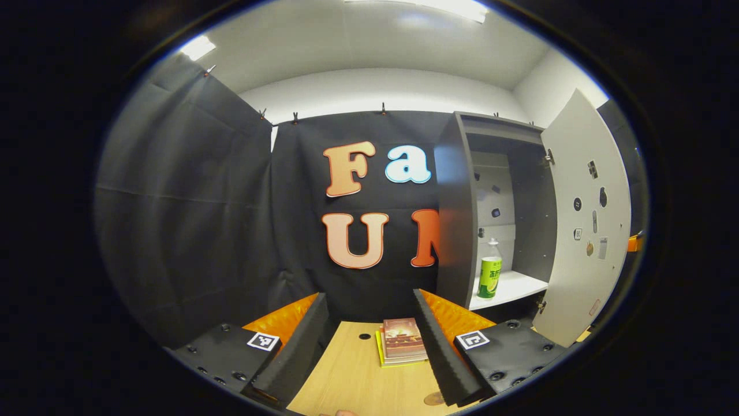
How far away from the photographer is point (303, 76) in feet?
5.438

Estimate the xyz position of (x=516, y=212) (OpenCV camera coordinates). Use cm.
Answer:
(64.1, 0.8, 61.5)

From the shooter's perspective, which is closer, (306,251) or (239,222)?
(239,222)

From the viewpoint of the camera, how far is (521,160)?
552mm

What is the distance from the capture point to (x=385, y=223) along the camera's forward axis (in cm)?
89.4

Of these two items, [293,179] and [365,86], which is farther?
[365,86]

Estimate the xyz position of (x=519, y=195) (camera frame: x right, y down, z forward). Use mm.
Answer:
(642, -73, 593)

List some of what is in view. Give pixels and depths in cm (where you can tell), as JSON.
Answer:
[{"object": "table", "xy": [346, 375]}, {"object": "grey cabinet", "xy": [455, 208], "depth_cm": 52.3}, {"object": "green-labelled bottle", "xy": [489, 271], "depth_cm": 40.8}, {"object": "brown coaster", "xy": [433, 398]}]

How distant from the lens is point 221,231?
546 millimetres

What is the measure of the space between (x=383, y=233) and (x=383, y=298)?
396 mm

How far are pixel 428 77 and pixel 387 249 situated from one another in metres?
1.916

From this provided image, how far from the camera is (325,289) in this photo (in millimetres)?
910

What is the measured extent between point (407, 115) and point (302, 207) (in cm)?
87.3

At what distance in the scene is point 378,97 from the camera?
4.705 ft

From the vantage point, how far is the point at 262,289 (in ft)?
2.361

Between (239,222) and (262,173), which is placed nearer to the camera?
(239,222)

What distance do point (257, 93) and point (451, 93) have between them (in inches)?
95.99

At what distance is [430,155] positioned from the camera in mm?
909
